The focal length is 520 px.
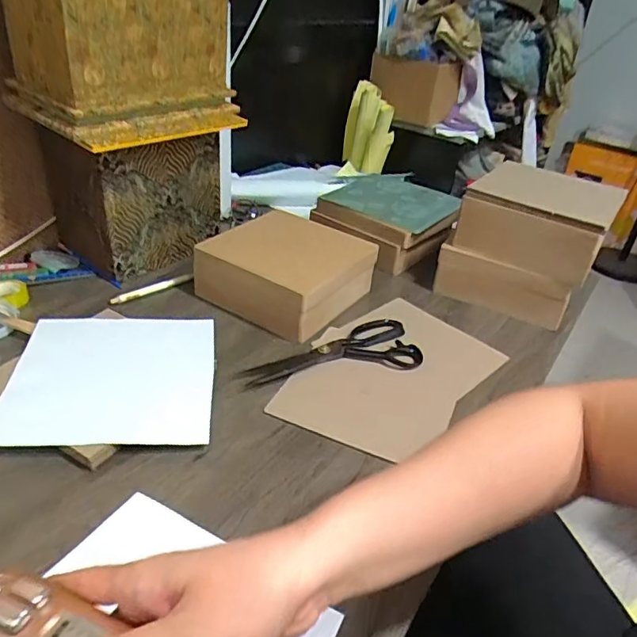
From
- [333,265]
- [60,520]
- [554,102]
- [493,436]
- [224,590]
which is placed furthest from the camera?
[554,102]

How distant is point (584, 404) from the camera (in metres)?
0.358

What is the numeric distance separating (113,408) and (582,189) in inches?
29.11

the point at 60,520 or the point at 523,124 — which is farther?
the point at 523,124

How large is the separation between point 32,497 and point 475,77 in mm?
1417

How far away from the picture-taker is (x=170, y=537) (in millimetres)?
445

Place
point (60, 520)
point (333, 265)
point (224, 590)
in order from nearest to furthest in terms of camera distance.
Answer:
point (224, 590)
point (60, 520)
point (333, 265)

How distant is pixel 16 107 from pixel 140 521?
552mm

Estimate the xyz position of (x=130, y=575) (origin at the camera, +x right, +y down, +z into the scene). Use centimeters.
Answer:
(-9.3, 12.8, 26.1)

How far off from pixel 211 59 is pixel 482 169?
50.69 inches

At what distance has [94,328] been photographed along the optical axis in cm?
63.6

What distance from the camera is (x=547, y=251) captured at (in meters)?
0.721

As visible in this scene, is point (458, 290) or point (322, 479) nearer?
point (322, 479)

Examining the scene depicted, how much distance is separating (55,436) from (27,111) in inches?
16.57

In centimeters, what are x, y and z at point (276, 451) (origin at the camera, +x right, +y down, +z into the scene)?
(-4.3, 13.7, 54.3)

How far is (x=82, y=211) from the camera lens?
75.6 centimetres

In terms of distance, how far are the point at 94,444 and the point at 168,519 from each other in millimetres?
107

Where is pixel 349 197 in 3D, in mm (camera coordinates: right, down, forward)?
(54, -213, 925)

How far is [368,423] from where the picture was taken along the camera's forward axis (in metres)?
0.723

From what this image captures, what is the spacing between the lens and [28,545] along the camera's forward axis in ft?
1.412

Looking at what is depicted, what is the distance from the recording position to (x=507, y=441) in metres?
0.339

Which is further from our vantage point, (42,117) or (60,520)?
(42,117)

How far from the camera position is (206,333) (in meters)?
0.659
